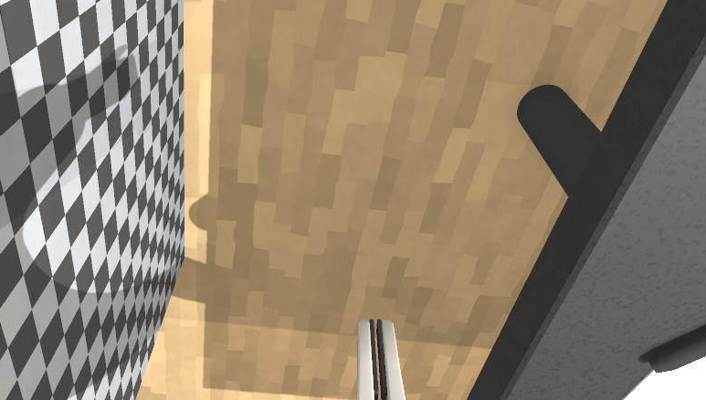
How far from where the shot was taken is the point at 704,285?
0.708 ft

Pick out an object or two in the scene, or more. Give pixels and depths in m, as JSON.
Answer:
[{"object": "plug", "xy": [693, 348], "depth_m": 0.228}]

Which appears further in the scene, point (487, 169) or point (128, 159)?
point (487, 169)

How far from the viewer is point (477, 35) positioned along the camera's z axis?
85.3 centimetres

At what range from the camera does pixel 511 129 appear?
37.58 inches

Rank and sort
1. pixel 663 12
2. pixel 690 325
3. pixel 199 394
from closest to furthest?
pixel 663 12 < pixel 690 325 < pixel 199 394

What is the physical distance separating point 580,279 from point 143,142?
0.61 m

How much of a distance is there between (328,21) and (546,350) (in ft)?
2.31

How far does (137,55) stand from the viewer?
24.16 inches

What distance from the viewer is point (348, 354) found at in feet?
4.27

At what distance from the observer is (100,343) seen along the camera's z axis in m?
0.61

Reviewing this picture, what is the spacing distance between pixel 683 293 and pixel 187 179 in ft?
2.95

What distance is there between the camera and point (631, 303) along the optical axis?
221 mm

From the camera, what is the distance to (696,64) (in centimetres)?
16.1

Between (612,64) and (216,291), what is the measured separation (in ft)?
2.97

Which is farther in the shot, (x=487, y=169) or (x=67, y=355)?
(x=487, y=169)

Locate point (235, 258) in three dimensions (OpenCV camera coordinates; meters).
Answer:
(-0.250, 0.125, 1.109)

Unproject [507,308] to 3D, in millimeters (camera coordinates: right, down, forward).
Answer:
(361, 253, 1225)
